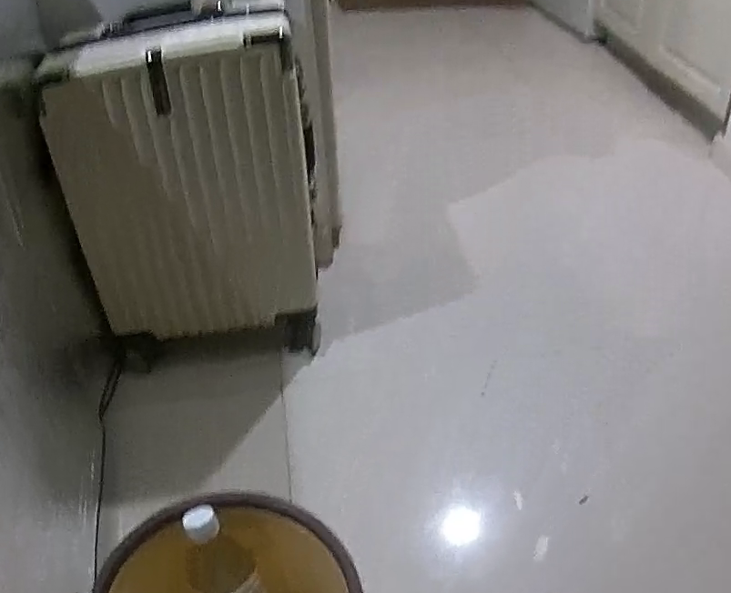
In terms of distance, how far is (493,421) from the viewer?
100.8cm

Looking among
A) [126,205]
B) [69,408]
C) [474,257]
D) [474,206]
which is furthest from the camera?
[474,206]

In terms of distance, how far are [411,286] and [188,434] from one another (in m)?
0.495

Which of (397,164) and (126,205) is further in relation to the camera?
(397,164)

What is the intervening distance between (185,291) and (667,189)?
1.170 m

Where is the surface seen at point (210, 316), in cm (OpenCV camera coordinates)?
(-24.8, 2.9, 107.4)

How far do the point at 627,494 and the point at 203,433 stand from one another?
64.4 centimetres

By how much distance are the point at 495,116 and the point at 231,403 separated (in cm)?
118.5

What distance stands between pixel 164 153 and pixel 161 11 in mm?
233

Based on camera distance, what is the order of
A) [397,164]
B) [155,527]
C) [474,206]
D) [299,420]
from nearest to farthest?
[155,527] < [299,420] < [474,206] < [397,164]

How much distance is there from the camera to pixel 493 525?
86.9 centimetres

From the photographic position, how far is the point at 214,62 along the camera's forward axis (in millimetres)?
809

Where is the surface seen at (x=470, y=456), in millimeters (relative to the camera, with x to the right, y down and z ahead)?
(154, 229, 961)

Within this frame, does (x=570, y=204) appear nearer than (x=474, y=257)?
No

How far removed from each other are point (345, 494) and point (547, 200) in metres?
0.879

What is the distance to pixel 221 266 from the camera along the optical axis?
1012 mm

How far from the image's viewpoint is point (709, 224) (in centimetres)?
143.8

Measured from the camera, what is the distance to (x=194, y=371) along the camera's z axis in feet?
3.628

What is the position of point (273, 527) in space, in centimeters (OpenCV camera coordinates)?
(-8.9, 22.2, 62.5)

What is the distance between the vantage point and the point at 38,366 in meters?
0.768

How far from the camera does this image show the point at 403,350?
44.55 inches

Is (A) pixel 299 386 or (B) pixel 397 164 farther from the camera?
(B) pixel 397 164

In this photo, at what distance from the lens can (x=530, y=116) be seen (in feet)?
6.052
